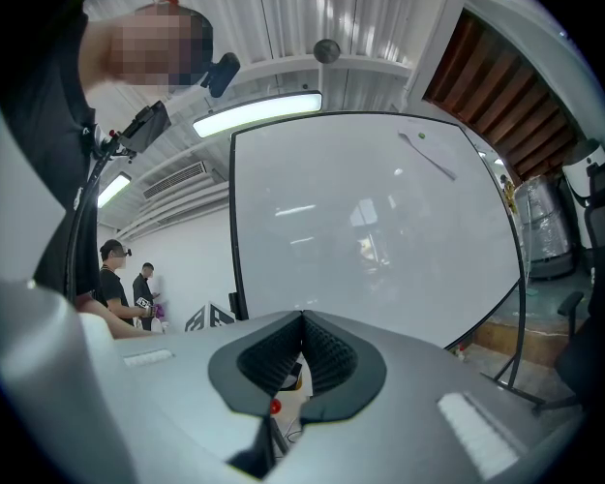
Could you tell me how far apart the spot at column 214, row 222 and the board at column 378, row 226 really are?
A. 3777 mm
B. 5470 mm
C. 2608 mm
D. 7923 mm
C
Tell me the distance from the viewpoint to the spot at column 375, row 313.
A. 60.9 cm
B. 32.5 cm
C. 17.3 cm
B
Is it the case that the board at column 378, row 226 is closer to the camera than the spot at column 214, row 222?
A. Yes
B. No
A
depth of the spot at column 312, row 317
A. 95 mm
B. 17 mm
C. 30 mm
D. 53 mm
A
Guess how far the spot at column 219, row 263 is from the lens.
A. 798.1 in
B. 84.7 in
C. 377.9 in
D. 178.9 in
B
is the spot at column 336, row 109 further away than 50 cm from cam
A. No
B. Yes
B
